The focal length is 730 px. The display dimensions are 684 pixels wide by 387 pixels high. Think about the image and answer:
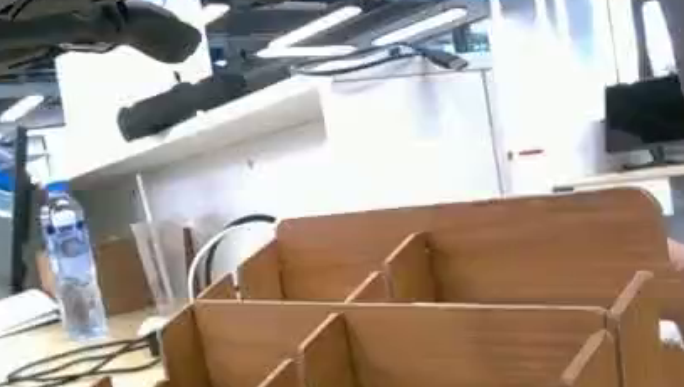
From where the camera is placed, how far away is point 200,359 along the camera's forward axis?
13.06 inches

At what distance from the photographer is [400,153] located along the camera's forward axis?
627mm

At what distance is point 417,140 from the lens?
636 mm

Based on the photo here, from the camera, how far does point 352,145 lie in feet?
1.978

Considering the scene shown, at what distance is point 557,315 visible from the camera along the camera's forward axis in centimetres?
21.5

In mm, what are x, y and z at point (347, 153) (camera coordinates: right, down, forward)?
(3, -31, 600)

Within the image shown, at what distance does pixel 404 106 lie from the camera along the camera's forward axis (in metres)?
0.630

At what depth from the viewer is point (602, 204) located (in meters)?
0.251

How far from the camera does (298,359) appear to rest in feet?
0.837

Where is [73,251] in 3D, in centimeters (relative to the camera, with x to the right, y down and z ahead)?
(-37.0, 8.0, 97.5)

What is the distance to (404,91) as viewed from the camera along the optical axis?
0.630m
